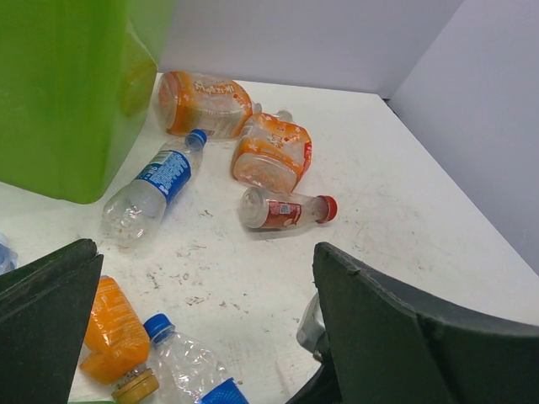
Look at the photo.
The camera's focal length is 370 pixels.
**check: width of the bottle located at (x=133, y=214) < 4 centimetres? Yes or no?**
no

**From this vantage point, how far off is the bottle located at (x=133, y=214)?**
roughly 41.4 centimetres

